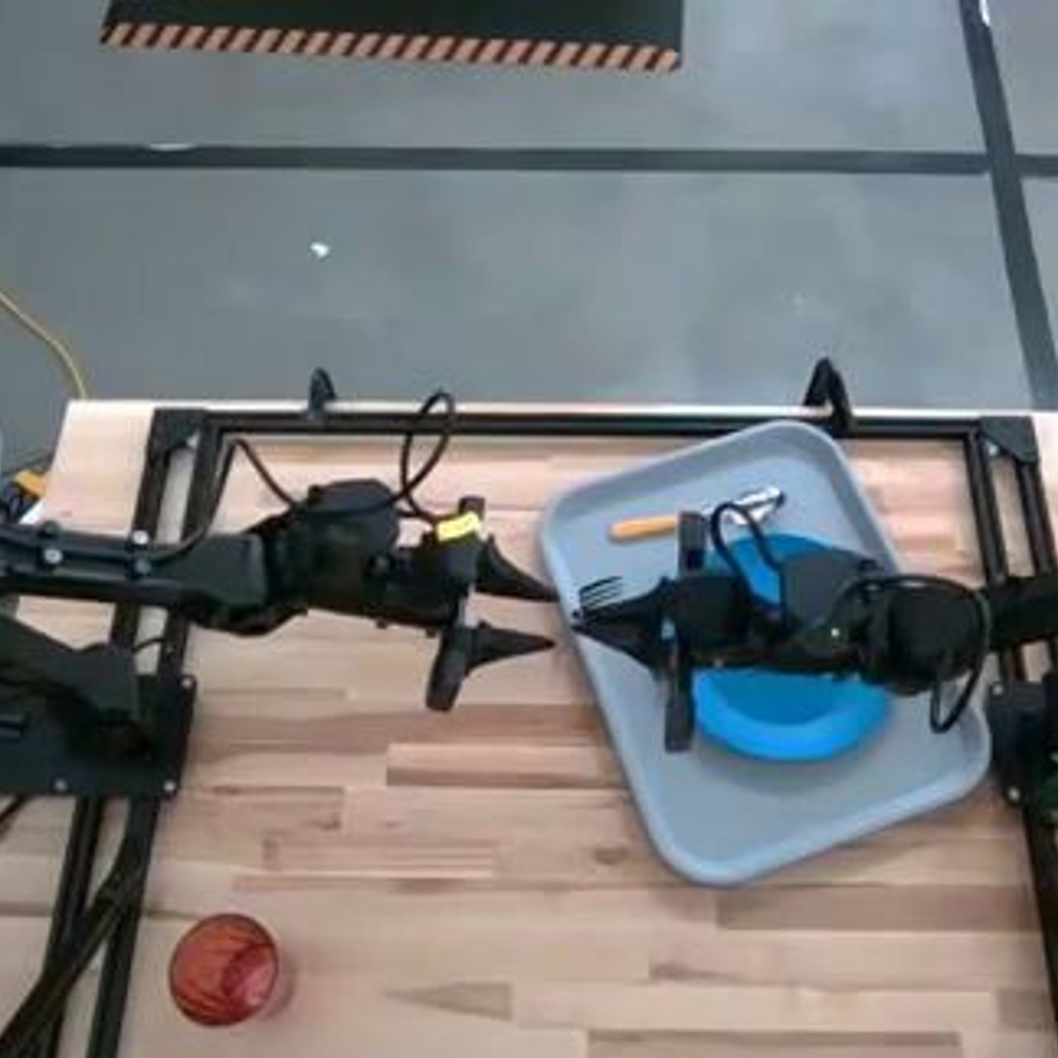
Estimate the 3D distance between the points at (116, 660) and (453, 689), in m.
0.33
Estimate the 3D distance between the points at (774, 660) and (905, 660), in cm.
9.4
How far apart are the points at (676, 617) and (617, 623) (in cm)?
4.7
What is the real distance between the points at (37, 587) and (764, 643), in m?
0.52
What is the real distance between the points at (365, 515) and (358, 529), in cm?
1.3
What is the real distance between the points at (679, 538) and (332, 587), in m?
0.28
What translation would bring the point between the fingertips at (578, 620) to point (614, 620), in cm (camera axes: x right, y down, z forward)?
2.8, 0.0, -0.6
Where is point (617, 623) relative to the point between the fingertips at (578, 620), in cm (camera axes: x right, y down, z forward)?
3.1, 0.3, 0.3
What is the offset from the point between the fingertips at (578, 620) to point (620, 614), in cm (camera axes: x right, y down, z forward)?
3.3, -0.5, -1.2
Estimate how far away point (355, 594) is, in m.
0.83
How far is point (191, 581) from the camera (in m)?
0.77
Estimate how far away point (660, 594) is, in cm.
79.3
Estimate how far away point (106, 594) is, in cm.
74.6
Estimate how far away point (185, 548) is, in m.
0.78
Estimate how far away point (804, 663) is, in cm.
77.9
